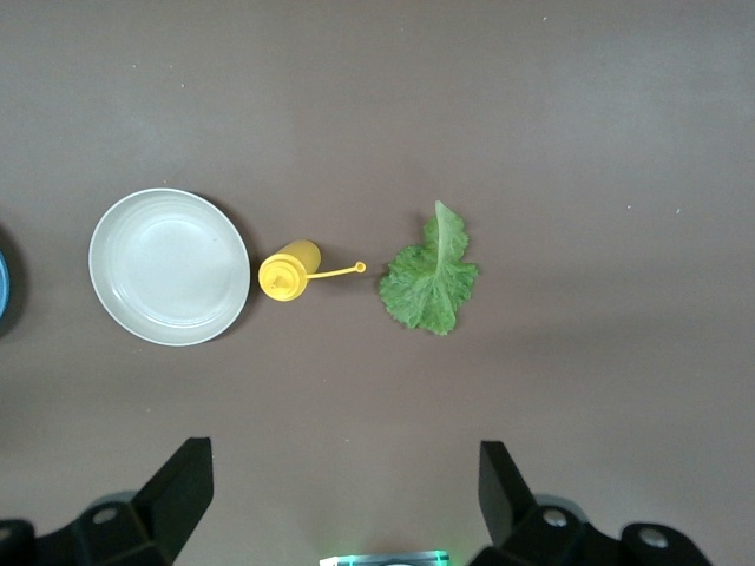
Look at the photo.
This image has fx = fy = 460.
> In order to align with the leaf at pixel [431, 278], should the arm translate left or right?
right
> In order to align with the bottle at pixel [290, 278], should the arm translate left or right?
left
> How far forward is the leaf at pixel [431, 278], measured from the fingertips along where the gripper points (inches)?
roughly 16.2 in
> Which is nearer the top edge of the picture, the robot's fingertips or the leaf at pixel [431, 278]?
the leaf at pixel [431, 278]
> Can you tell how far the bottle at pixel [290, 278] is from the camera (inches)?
roughly 17.1 in
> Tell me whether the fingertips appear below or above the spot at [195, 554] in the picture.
above
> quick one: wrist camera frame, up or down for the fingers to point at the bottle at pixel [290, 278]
up
